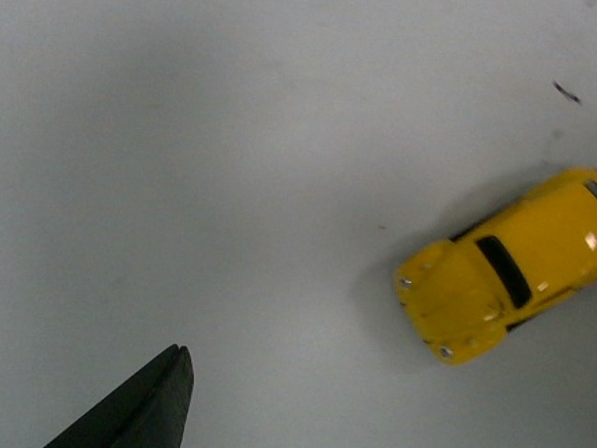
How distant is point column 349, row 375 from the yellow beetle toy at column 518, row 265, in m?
0.079 metres
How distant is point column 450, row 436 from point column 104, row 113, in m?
0.200 metres
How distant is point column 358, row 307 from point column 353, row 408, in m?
0.040 metres
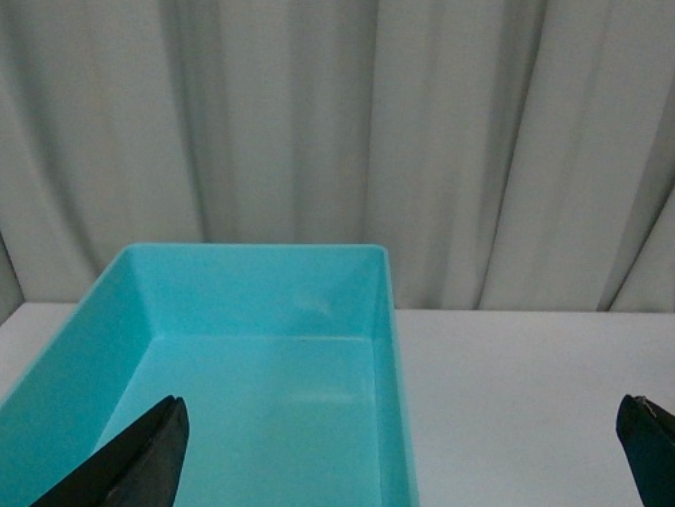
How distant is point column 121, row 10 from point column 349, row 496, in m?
0.402 metres
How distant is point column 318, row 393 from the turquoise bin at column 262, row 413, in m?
0.052 metres
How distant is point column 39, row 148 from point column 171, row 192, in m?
0.122 metres
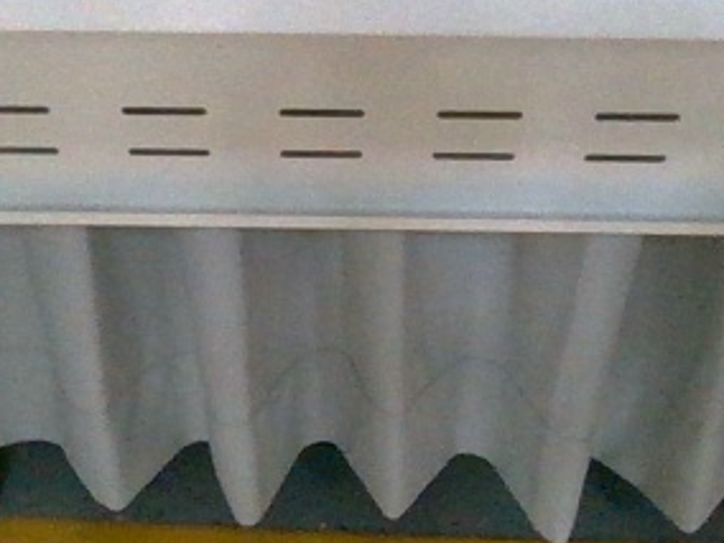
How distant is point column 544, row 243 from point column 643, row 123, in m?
0.188 metres
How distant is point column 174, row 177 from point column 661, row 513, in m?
0.514 metres
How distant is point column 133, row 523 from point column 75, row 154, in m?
0.393 metres
